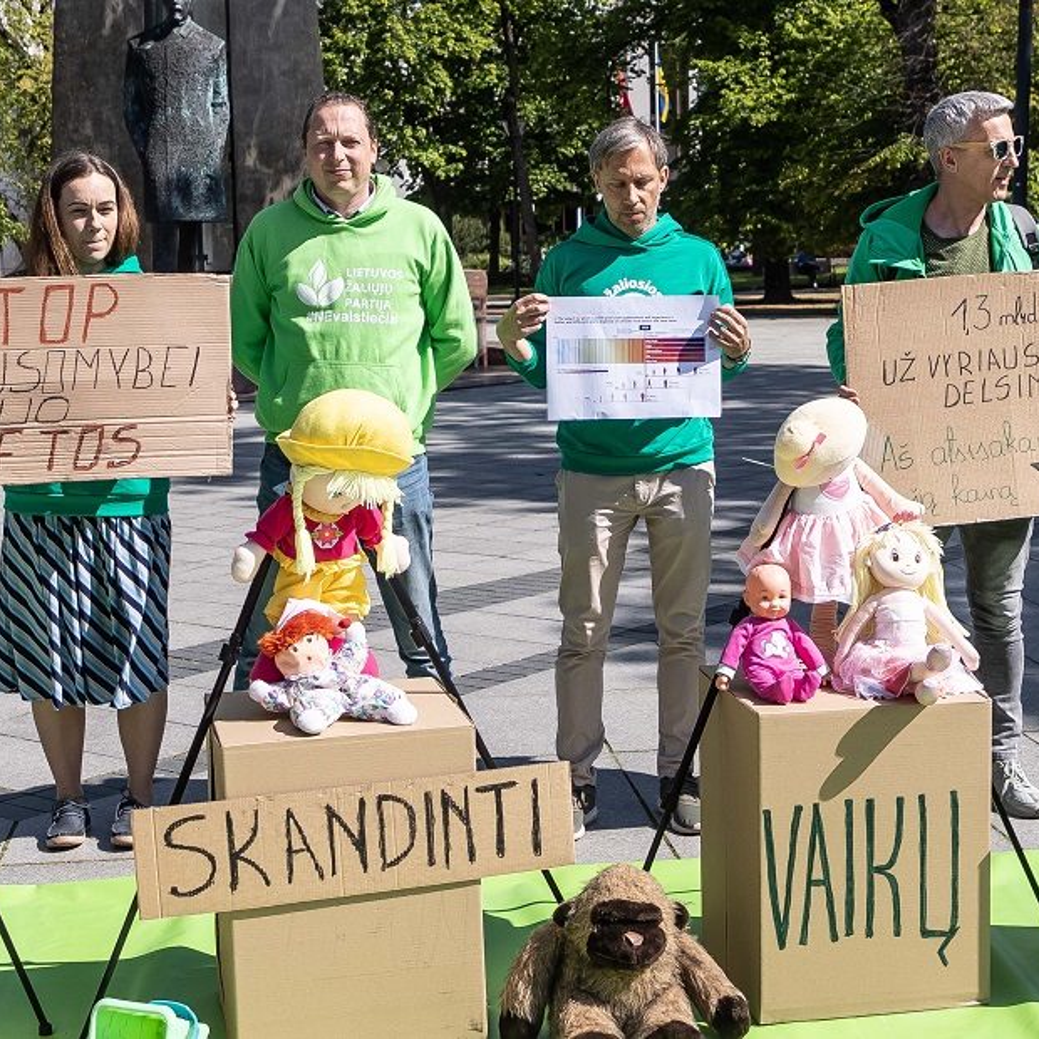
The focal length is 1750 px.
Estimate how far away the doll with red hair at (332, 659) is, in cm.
367.5
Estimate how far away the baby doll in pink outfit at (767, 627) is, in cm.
380.1
